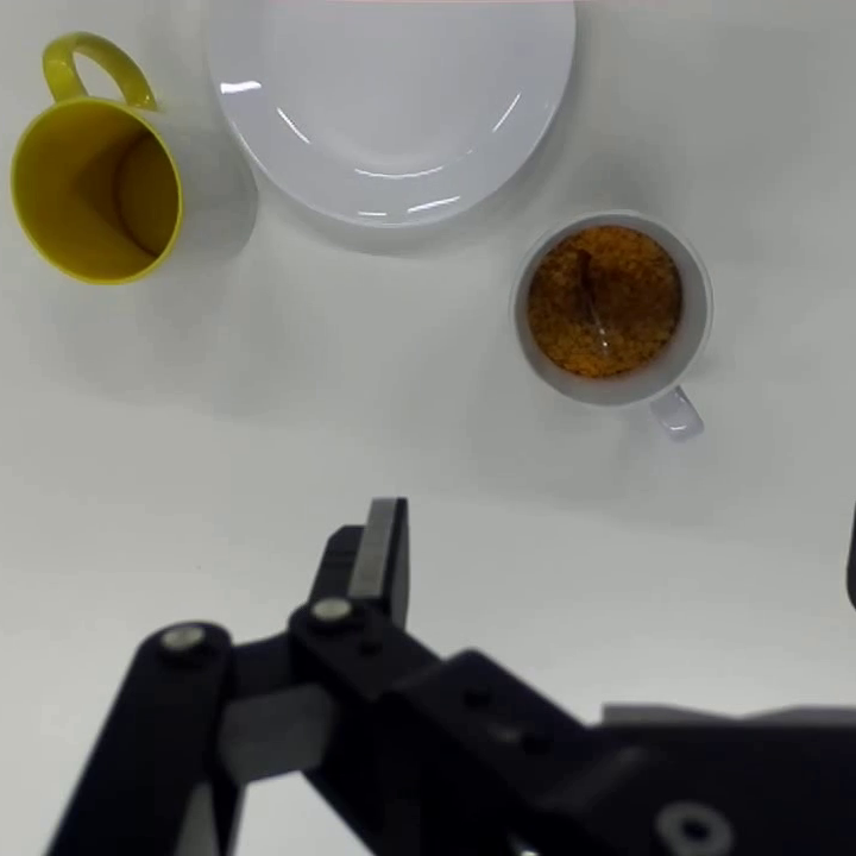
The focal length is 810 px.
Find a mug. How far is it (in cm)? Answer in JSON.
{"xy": [131, 180], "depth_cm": 44.9}
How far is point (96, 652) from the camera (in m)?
0.536
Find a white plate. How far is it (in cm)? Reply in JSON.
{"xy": [390, 99], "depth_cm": 43.2}
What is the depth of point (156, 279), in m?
0.471
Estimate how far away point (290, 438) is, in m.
0.487
